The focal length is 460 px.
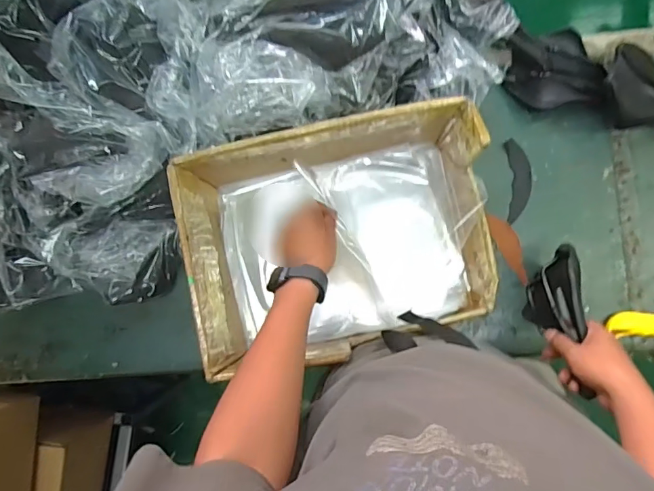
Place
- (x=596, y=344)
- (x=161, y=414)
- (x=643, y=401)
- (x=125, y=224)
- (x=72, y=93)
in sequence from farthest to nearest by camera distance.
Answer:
(x=161, y=414)
(x=125, y=224)
(x=72, y=93)
(x=596, y=344)
(x=643, y=401)

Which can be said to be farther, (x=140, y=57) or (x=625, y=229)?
(x=625, y=229)

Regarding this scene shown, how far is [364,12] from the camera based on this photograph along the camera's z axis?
24.23 inches

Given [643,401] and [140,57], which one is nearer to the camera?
[643,401]

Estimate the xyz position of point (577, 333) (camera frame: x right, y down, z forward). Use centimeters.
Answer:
(34.4, 12.1, 62.9)

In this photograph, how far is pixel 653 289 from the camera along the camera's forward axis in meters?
0.744

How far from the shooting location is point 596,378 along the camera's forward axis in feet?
1.776

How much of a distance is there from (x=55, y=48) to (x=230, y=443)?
535 mm

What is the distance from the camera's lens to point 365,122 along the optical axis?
1.945 ft

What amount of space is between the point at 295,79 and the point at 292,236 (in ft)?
0.650

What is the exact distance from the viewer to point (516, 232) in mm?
769

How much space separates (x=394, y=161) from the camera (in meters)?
0.765

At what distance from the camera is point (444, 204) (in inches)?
29.69

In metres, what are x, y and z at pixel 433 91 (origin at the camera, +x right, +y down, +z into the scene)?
(0.169, -0.244, 0.727)

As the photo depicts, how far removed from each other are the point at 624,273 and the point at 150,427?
1344 millimetres

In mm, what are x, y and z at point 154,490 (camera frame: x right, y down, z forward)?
(-130, 185, 345)

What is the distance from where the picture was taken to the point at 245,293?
0.751 m

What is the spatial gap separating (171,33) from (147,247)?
0.328 m

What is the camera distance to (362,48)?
2.045ft

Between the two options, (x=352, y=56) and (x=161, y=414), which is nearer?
(x=352, y=56)

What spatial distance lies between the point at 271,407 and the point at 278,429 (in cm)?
2.3

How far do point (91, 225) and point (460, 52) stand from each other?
2.141ft

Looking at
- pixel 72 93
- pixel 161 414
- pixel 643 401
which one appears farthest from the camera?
pixel 161 414
